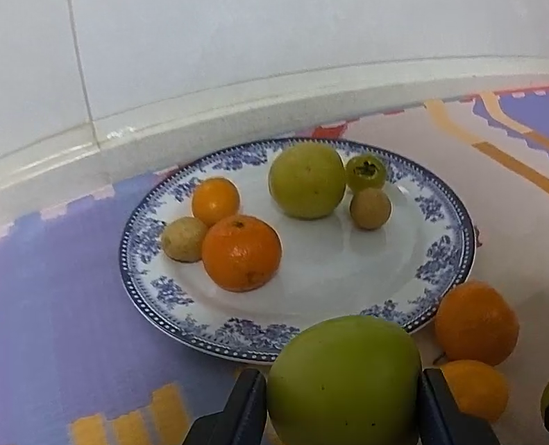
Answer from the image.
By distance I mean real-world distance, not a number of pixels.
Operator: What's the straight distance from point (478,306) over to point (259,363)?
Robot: Around 99 mm.
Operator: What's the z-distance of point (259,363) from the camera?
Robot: Around 179 mm.
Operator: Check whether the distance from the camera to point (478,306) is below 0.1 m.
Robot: No.
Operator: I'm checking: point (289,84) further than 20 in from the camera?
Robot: No.
